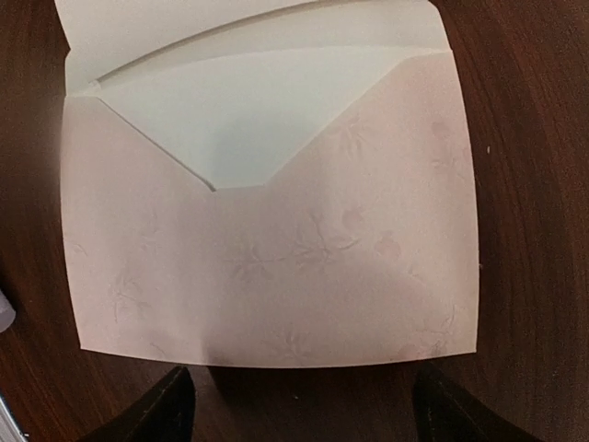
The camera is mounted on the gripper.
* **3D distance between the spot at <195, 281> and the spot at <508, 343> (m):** 0.123
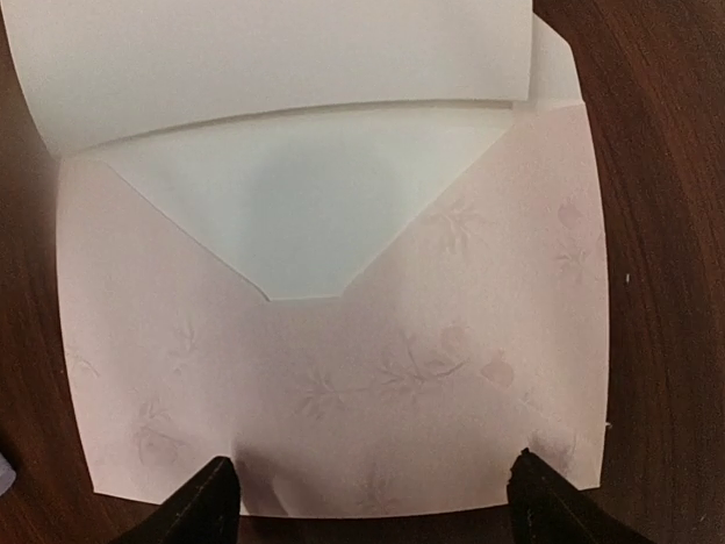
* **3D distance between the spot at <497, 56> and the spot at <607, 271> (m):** 0.063
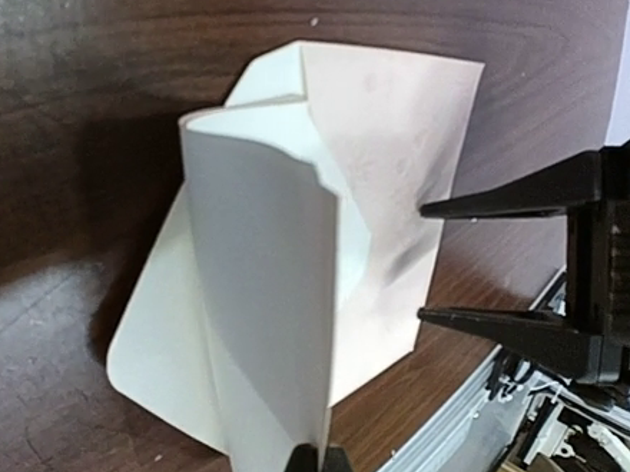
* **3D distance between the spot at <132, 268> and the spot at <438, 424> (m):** 0.344
